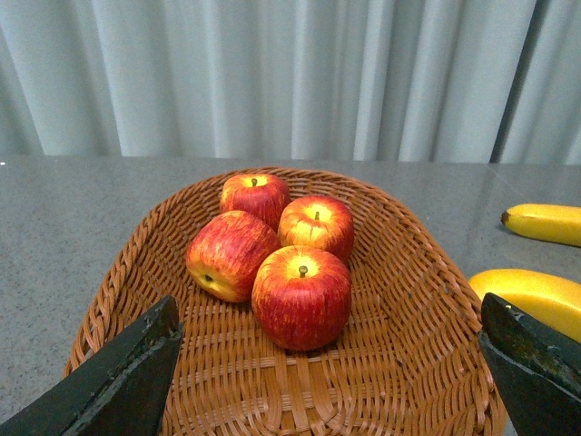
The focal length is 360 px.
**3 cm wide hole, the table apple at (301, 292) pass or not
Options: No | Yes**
No

